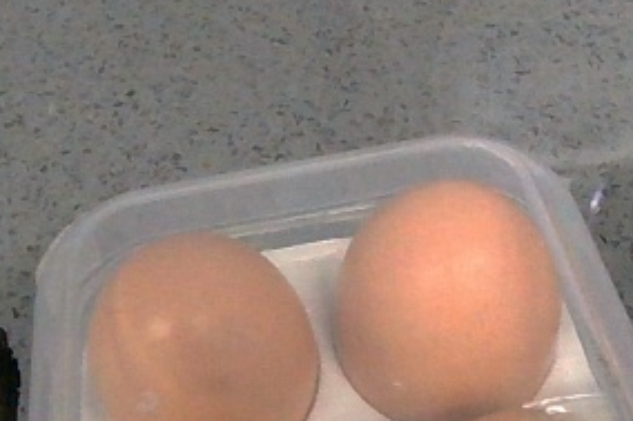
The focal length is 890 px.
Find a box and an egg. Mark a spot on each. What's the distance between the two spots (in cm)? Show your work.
Box: pixel (248, 201), depth ≈ 15.9 cm
Egg: pixel (446, 284), depth ≈ 14.9 cm
Gap in the image plane ≈ 3.6 cm
Depth gap = 15.9 − 14.9 = 1.0 cm
Straight-line distance = √(gap in the image plane² + depth gap²) = √(3.6² + 1.0²) = 3.7 cm
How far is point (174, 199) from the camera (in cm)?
15.8
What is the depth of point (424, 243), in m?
0.152
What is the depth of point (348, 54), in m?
0.280
